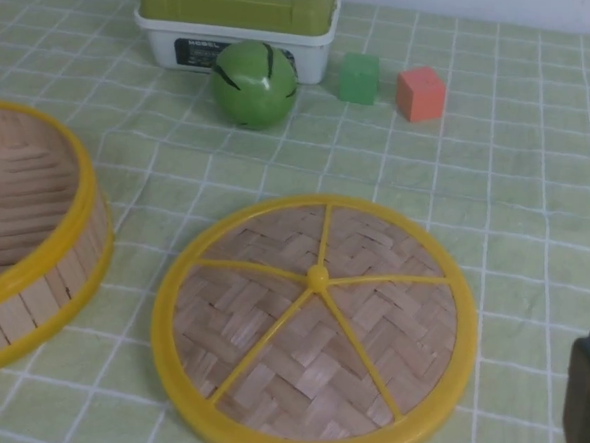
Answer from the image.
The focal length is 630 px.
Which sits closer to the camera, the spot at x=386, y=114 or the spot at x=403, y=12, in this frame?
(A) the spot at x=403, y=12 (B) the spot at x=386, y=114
(B)
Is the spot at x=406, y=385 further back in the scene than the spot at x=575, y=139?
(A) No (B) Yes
(A)
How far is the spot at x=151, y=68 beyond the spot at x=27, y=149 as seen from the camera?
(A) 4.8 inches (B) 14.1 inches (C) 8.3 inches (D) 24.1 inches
(A)
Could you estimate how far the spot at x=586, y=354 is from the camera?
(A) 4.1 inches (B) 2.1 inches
(A)
